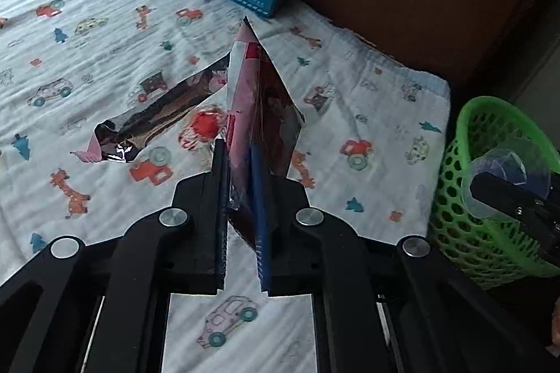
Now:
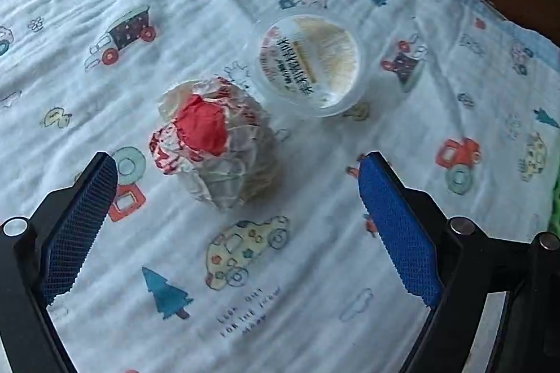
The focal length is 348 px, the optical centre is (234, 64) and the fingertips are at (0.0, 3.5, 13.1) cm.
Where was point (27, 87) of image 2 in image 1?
[90, 115]
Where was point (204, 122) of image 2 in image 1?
[208, 123]
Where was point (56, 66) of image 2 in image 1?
[108, 104]
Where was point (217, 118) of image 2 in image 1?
[214, 121]
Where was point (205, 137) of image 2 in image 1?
[209, 130]
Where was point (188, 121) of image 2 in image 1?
[199, 124]
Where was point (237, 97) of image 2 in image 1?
[222, 112]
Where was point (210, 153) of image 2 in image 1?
[213, 138]
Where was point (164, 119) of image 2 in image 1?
[183, 127]
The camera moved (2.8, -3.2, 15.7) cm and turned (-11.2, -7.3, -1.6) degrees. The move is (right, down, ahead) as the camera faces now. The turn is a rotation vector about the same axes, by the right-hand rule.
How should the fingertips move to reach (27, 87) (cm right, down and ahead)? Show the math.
Match in image 1: (90, 115)
Lens distortion: too large to triangulate
Estimated depth ≈ 19.1 cm
Right of the camera ≈ -13.0 cm
Down from the camera ≈ 1.5 cm
From the fingertips = (right, down, depth) - fingertips = (-13.0, 1.5, 19.1) - (0.0, 3.5, 13.1) = (-13.0, -2.0, 6.0) cm
Is that point where the fingertips would close? no
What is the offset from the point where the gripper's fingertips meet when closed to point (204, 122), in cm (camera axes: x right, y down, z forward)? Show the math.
Match in image 1: (208, 123)
Lens distortion: small
Corrected for the turn = (208, 123) rotated by (11.2, 7.3, 1.6) degrees = (252, 54)
Disparity in y = 54 - 122 = -68 px
Pixels from centre = 54 - 64 = -10 px
Depth = (focal length * move down - pixels from centre * move ahead) / disparity = (348 * (-3.2) - (-10) * 15.7) / (-68) = (-1113.6 - (-157)) / (-68) = -956.6 / (-68) = 14.1 cm
Right of the camera = (x - centre x) * depth / focal length = (204 - 234) * 14.1 / 348 = -1.2 cm
Down from the camera = (y - centre y) * depth / focal length = (122 - 64) * 14.1 / 348 = 2.4 cm
From the fingertips = (right, down, depth) - fingertips = (-1.2, 2.4, 14.1) - (0.0, 3.5, 13.1) = (-1.2, -1.1, 1.0) cm
Is that point where the fingertips would close? maybe
